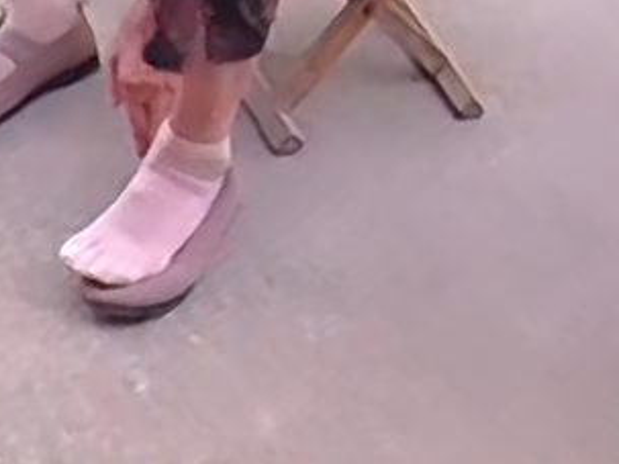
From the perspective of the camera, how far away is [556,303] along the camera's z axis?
3.457 feet

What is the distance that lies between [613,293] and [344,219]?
34.7cm

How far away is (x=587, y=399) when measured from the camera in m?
1.019

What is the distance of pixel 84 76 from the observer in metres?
1.470

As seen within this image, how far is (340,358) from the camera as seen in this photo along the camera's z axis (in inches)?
42.64

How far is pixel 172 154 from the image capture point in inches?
45.41

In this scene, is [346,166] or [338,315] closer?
[338,315]

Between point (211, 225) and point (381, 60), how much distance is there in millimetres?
361

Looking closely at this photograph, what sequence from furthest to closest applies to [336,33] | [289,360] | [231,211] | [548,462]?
[336,33] → [231,211] → [289,360] → [548,462]

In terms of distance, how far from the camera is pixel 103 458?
99.7cm

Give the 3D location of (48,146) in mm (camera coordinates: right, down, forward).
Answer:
(-289, -95, 1372)

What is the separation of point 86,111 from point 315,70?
27.2 cm

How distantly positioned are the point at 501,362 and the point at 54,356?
15.13 inches

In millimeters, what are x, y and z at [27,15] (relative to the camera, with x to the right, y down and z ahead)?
(-312, -239, 1373)

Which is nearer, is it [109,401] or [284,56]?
[109,401]

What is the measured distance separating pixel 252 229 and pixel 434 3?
0.517 meters

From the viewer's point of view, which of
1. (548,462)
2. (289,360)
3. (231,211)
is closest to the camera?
(548,462)

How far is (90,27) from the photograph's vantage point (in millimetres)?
1473

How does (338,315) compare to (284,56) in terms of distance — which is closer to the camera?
(338,315)

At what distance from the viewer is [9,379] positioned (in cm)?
105.5

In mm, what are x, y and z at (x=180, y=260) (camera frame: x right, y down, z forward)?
(-120, 27, 1161)

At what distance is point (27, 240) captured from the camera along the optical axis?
4.052 feet

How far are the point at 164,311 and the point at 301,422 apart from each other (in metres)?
0.180
